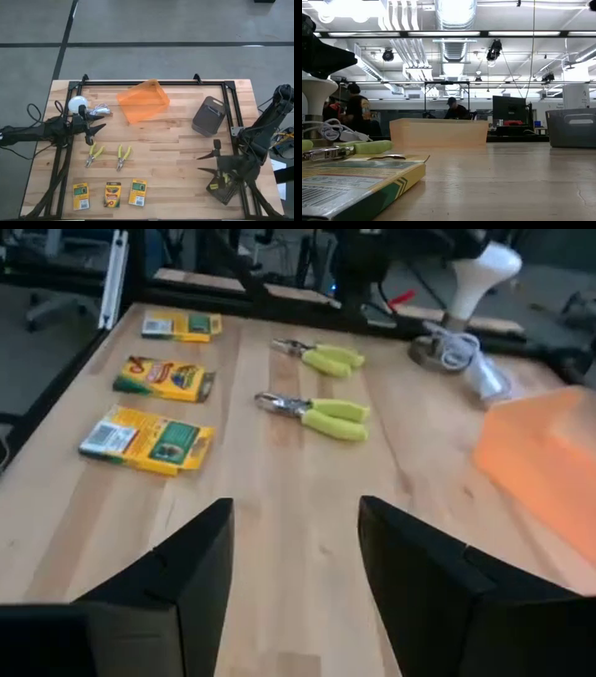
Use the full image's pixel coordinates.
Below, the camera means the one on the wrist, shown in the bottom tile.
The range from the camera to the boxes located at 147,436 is 38.8 cm.
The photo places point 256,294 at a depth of 65.4 cm.
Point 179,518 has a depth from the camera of 33.7 cm.
